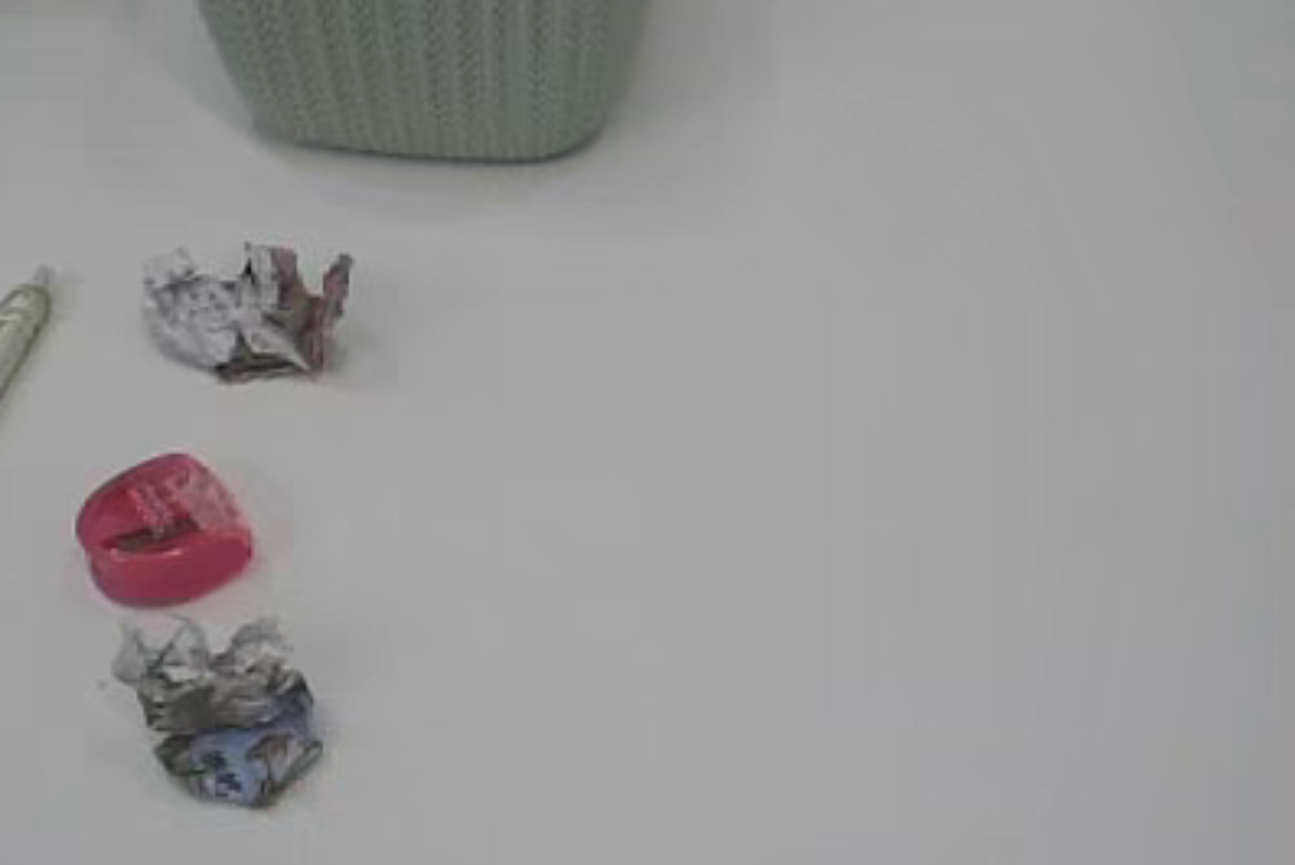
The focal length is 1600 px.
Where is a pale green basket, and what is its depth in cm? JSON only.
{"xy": [428, 24], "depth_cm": 47.9}
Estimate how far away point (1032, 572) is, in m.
0.429
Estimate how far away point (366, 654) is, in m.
0.409
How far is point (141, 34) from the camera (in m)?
0.574
